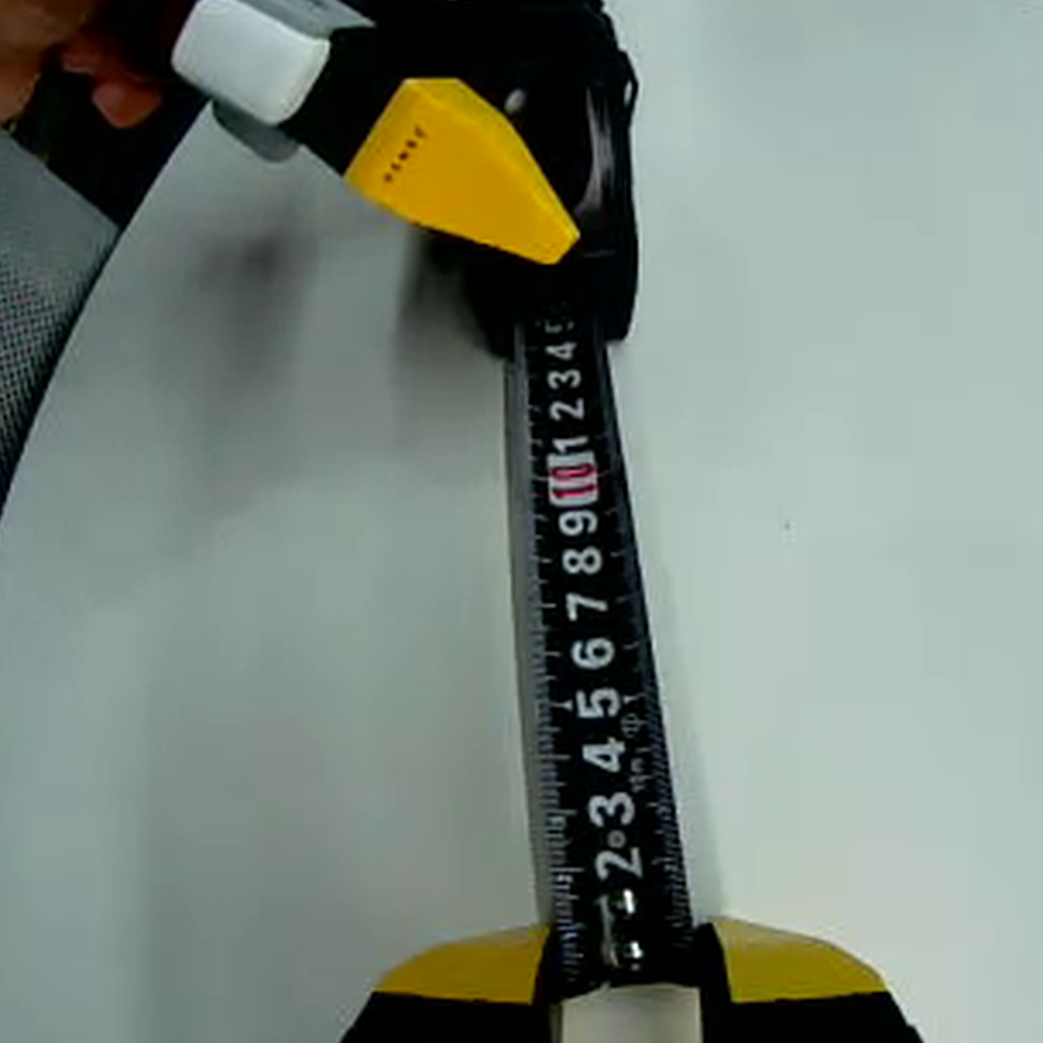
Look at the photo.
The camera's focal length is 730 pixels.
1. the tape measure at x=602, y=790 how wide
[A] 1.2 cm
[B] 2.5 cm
B
